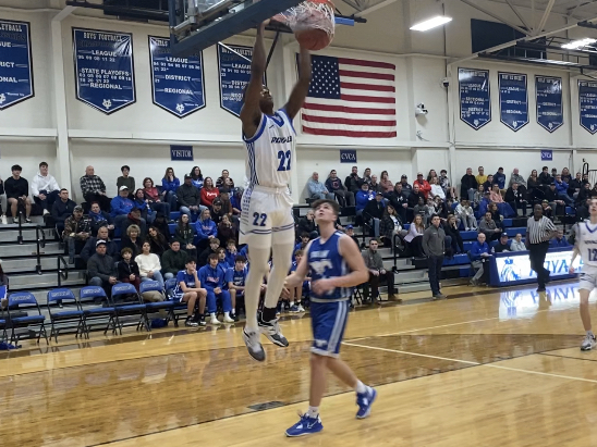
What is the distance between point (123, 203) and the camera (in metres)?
13.9

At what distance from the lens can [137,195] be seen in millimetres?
14204

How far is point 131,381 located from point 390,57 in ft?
50.1

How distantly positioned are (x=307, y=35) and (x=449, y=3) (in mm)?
17364

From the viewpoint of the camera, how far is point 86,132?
15.2 m

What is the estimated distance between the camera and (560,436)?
4.34 m

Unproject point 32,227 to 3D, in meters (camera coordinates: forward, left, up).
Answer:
(13.46, 5.33, -0.09)

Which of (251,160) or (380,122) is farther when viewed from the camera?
(380,122)

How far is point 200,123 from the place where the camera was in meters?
17.0

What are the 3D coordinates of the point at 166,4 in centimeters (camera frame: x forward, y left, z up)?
(1439, 283, 469)

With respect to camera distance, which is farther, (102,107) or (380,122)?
(380,122)

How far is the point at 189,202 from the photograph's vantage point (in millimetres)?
14629

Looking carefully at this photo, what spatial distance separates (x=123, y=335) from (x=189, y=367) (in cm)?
347

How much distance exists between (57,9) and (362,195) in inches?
330

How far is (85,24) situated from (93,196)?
4378 mm

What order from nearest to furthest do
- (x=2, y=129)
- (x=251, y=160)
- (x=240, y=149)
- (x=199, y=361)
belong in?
(x=251, y=160)
(x=199, y=361)
(x=2, y=129)
(x=240, y=149)

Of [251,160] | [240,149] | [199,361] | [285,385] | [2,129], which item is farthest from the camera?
[240,149]

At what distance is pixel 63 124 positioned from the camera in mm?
14971

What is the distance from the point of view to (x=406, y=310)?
12.0 meters

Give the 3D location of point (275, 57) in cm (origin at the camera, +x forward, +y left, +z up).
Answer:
(1794, 63, 445)

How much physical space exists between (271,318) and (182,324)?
6765 millimetres

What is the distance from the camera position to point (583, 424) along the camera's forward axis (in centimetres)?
458

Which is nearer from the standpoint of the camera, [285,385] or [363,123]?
[285,385]
